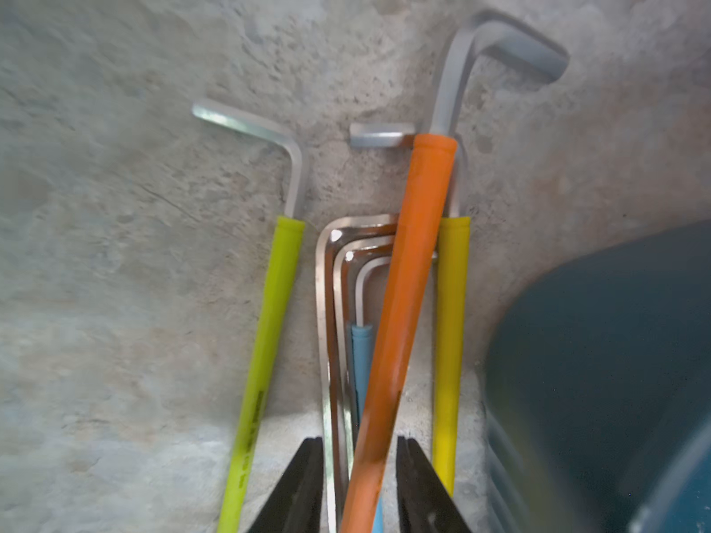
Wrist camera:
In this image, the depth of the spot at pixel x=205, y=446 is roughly 10.5 cm.
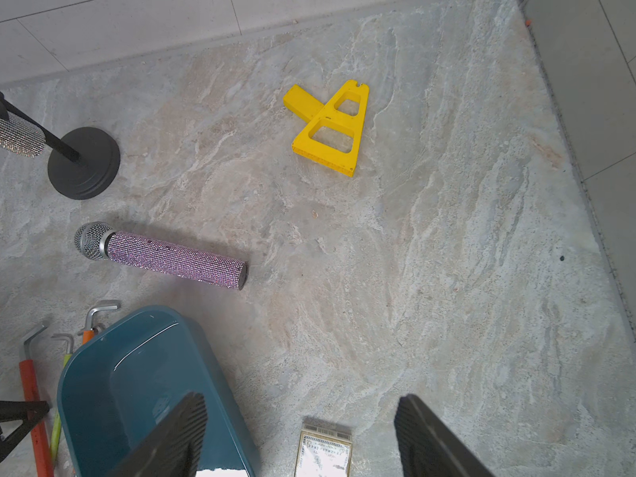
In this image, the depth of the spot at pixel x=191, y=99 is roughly 47.4 cm.
